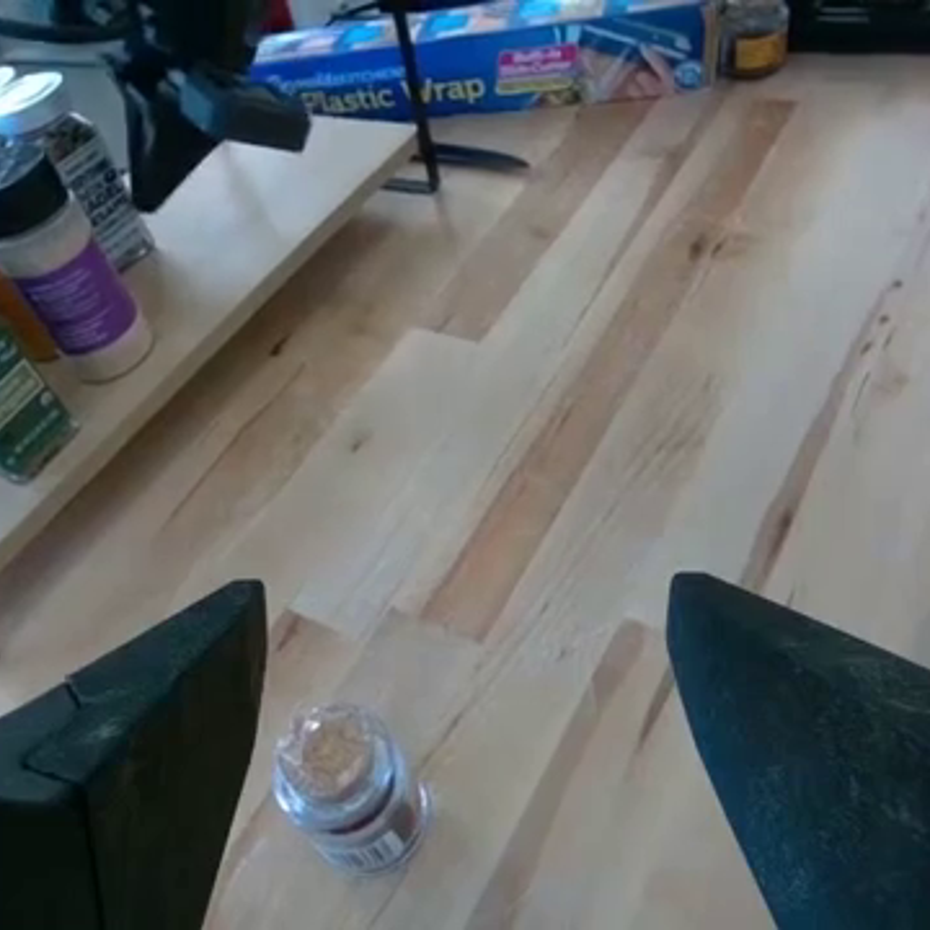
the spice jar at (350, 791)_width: 4cm
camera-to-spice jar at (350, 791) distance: 25cm
